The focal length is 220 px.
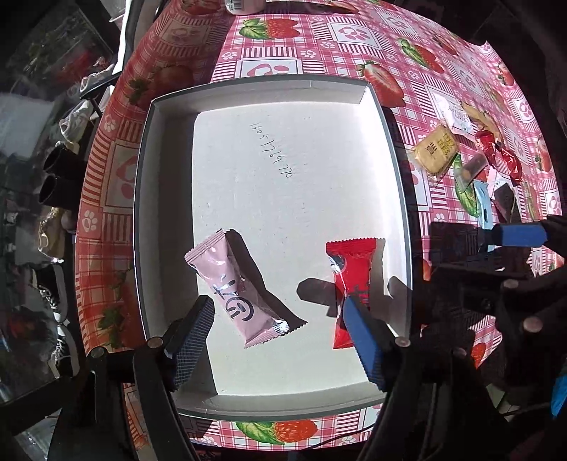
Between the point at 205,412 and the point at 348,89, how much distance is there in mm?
323

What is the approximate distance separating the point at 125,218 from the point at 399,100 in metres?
0.32

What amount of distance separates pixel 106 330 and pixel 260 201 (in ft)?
0.59

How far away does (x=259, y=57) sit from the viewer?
192mm

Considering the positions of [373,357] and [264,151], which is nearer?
[373,357]

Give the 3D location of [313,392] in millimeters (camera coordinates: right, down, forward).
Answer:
(33, 141, 168)

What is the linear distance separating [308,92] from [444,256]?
213 mm

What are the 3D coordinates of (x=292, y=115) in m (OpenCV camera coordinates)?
(0.014, -0.120, 0.182)

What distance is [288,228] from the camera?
0.580ft

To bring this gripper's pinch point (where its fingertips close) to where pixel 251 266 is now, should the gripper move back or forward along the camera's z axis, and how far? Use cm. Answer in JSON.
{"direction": "forward", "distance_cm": 4.4}

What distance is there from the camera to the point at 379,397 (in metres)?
0.14

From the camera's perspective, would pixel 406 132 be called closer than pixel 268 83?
No

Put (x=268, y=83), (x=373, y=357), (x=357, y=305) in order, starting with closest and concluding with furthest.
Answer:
1. (x=373, y=357)
2. (x=357, y=305)
3. (x=268, y=83)

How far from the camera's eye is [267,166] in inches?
7.05

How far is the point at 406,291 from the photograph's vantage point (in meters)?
0.14

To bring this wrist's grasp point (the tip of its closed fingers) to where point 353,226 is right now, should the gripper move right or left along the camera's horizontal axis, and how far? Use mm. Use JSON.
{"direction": "right", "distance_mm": 64}

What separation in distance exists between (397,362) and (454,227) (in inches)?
7.84

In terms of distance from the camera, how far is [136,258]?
5.56 inches

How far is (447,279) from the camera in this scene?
177 mm

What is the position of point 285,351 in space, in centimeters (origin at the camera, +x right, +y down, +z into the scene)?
(0.6, 9.4, 17.1)

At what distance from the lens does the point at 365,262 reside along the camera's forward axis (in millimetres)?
158

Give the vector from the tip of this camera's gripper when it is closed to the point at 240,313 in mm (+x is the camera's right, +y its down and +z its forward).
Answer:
(-29, 19, 27)

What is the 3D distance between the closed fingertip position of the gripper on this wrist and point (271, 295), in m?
0.04

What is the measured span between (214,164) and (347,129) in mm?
128

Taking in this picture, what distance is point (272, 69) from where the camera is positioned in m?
0.19

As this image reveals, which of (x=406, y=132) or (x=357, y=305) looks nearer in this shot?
(x=357, y=305)

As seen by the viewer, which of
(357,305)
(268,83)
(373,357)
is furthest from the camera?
(268,83)
